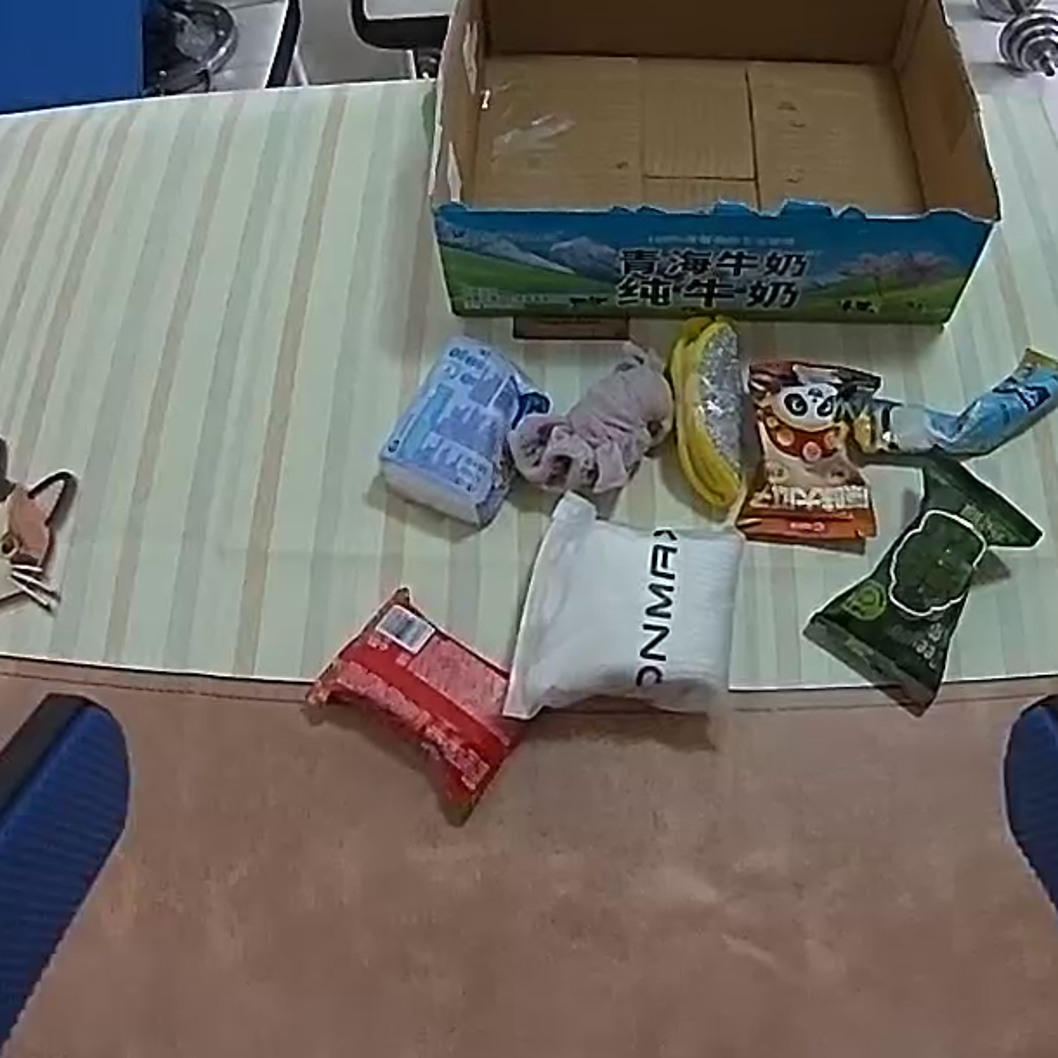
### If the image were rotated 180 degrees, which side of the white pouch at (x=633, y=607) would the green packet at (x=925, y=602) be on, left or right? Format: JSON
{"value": "left"}

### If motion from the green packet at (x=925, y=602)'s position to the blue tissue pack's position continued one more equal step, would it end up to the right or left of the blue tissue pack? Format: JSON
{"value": "left"}

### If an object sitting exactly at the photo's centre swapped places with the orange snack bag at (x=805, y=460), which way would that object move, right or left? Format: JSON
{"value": "right"}

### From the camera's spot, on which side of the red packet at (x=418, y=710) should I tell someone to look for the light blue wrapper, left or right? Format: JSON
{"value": "right"}

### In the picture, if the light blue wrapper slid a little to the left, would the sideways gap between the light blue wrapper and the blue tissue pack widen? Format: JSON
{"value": "no"}

